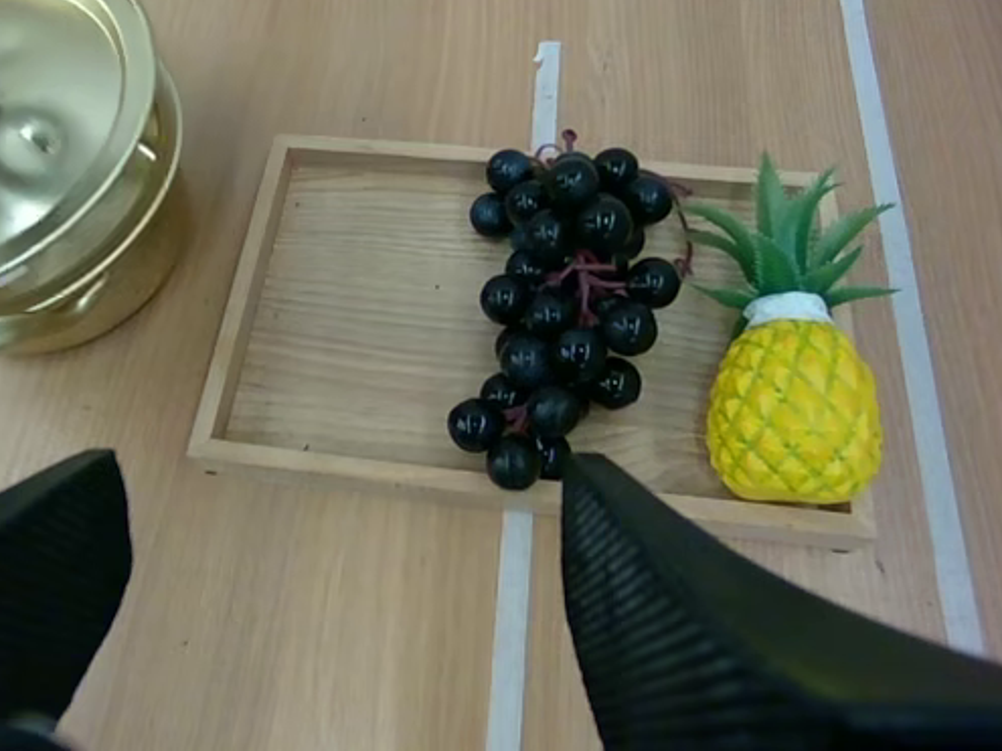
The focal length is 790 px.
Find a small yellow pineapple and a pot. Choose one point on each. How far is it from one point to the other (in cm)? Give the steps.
Small yellow pineapple: pixel (794, 426), depth ≈ 26.2 cm
Pot: pixel (11, 233), depth ≈ 29.2 cm
Difference in the image plane ≈ 28.7 cm
Depth difference = 29.2 - 26.2 = 3.0 cm
Distance = √(difference in the image plane² + depth difference²) = √(28.7² + 3.0²) = 28.9 cm
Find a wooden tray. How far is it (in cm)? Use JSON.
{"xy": [357, 335], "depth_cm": 34.8}
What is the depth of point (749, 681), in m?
0.062
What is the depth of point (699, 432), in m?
0.319
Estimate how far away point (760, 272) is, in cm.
29.6
